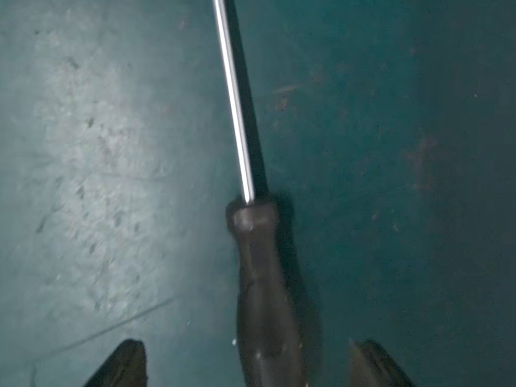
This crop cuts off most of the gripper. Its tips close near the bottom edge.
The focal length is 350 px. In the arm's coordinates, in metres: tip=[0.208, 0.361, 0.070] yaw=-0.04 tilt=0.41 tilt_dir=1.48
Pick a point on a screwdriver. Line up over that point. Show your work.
Screwdriver: pixel (270, 353)
Where the gripper would land: (243, 293)
Offset right in the picture: about 0.011 m
Offset up in the picture: about -0.021 m
Picture right, in the arm's axes = (cos(yaw), sin(yaw)) = (cos(-0.04), sin(-0.04)) = (0.999, -0.040)
Picture up, in the arm's axes = (-sin(yaw), cos(yaw)) = (0.040, 0.999)
Move = offset right * picture right + offset up * picture up = 0.011 * (0.999, -0.040) + (-0.021) * (0.040, 0.999) = (0.010, -0.021) m
Goal = tip + move = (0.208, 0.361) + (0.010, -0.021) = (0.218, 0.340) m
Length of the move = sqrt(0.010^2 + (-0.021)^2) = 0.023 m
Lined up before moving (within 0.02 m)? 0.023 >= 0.02, so no
